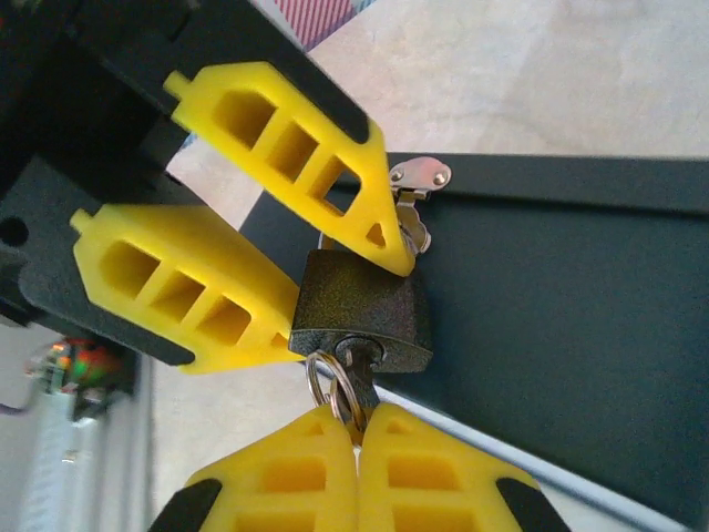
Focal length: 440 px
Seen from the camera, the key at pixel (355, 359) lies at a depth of 0.095 metres.
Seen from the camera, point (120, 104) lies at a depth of 0.100 metres.
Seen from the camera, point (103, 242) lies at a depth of 0.086 metres.
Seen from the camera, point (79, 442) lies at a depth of 0.366 metres.
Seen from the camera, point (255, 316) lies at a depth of 0.099 metres.
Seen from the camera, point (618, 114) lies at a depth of 0.272 metres.
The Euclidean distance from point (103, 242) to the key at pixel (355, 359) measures 0.057 metres.
